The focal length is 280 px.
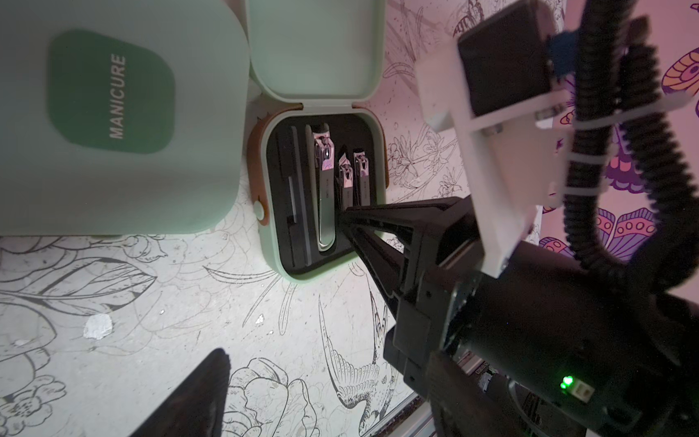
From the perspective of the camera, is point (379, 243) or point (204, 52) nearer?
point (204, 52)

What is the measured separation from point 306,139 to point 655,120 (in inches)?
5.96

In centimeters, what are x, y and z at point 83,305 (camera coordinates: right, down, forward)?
(-12.9, 4.0, 12.5)

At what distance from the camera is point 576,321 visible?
0.357ft

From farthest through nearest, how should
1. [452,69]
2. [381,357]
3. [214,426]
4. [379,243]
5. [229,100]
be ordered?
1. [381,357]
2. [379,243]
3. [229,100]
4. [452,69]
5. [214,426]

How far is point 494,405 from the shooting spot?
2.85 inches

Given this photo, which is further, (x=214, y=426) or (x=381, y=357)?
(x=381, y=357)

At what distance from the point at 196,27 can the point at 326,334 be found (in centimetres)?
21.4

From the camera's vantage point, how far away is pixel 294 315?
210 millimetres

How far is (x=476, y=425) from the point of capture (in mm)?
70

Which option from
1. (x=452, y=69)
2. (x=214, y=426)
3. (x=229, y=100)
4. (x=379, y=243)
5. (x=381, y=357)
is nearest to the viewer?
(x=214, y=426)

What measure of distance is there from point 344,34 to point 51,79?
16.0 cm

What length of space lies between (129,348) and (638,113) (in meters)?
0.229

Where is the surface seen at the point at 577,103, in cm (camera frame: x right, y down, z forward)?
(7.3, -3.5, 9.3)

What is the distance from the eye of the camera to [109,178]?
0.345ft

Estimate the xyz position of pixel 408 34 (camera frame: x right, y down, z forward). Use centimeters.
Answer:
(5.3, -15.8, 25.2)

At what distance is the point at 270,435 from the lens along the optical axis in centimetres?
21.1

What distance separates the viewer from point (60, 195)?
0.315 ft

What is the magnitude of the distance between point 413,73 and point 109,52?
235 millimetres

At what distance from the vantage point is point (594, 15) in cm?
8.2

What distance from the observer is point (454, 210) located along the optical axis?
0.148 metres

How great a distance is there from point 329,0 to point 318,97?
0.061 m
